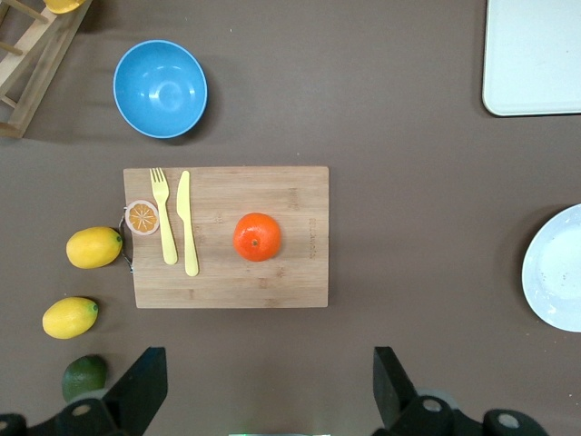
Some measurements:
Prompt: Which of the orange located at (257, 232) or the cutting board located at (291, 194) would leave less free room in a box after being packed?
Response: the cutting board

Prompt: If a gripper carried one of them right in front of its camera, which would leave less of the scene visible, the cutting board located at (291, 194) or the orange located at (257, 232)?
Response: the cutting board

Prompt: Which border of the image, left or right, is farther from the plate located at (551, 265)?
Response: left

